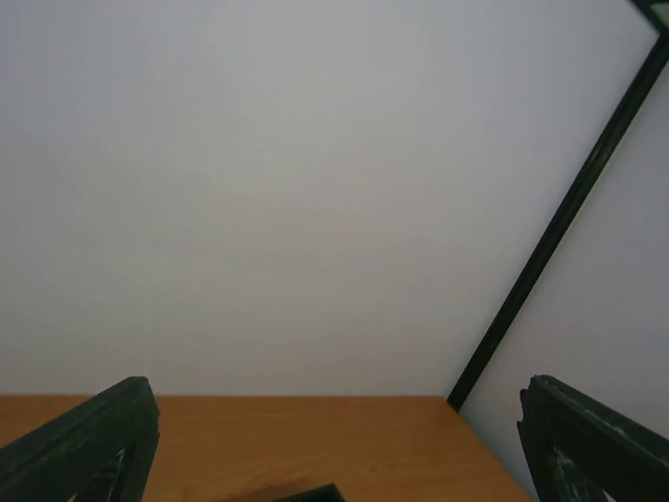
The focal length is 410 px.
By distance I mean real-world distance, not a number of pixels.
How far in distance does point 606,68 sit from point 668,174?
0.241 metres

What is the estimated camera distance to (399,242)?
0.796m

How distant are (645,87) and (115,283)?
3.507 ft

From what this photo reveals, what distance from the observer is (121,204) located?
0.564 meters

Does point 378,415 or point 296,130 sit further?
point 378,415

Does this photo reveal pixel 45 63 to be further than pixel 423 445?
No

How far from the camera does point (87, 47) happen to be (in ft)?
1.546

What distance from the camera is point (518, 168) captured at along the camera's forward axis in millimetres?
836

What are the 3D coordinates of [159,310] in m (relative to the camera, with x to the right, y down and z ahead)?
(-0.276, 0.093, 0.656)

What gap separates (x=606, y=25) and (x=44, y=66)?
0.924m

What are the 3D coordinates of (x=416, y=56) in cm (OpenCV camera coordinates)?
(13.4, -30.7, 63.9)

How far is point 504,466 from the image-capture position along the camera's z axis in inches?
37.56

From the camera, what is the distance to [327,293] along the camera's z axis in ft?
2.561

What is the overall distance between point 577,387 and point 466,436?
0.267 m

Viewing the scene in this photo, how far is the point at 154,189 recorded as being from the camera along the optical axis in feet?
1.879

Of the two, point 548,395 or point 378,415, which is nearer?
point 548,395

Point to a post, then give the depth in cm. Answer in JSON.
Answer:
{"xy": [564, 220], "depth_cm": 92.8}

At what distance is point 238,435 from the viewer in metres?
0.702
